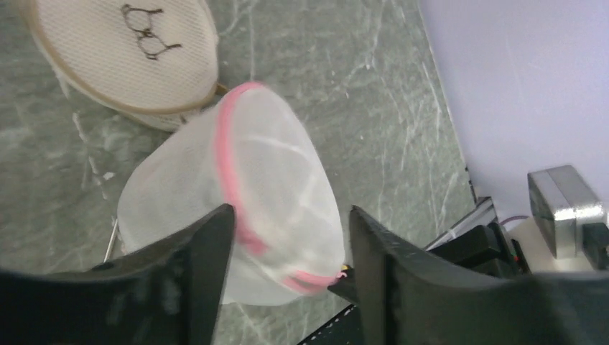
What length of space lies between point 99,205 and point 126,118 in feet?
0.284

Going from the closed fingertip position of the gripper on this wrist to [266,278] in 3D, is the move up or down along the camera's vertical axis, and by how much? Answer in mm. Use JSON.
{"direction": "down", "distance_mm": 45}

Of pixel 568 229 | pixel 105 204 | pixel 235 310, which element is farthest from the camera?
pixel 235 310

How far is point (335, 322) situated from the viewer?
16.02 inches

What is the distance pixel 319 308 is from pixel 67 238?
0.286 meters

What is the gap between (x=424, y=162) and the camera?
1.812 ft

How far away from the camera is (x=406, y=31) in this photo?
0.571m

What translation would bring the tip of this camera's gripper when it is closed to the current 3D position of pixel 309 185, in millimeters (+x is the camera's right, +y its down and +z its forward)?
(10, -10, 64)

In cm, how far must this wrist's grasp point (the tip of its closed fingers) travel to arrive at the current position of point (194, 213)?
7.8

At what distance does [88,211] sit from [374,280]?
0.276m

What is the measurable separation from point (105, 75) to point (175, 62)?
6.4 cm

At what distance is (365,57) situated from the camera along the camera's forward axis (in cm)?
50.0

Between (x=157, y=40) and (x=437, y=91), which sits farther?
(x=437, y=91)

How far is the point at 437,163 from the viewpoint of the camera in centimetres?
57.4

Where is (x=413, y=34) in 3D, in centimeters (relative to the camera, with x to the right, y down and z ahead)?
(20.7, -26.5, 58.2)

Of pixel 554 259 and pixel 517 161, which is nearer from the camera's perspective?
pixel 554 259

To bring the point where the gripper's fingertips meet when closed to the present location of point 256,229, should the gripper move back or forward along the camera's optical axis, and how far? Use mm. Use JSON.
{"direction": "forward", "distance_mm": 25}

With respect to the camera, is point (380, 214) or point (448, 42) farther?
point (448, 42)

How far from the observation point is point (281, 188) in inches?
7.71

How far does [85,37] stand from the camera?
0.259 meters

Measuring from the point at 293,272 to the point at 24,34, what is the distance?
0.306 m

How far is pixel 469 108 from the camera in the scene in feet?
2.105

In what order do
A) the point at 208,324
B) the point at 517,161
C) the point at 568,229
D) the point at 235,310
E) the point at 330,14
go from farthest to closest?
1. the point at 517,161
2. the point at 330,14
3. the point at 235,310
4. the point at 568,229
5. the point at 208,324

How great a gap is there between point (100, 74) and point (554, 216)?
1.120ft

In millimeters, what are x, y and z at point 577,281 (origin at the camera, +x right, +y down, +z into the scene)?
(30, 12, 33)

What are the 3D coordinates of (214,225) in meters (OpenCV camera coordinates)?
(-0.035, 0.020, 0.122)

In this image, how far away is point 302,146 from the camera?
0.227 m
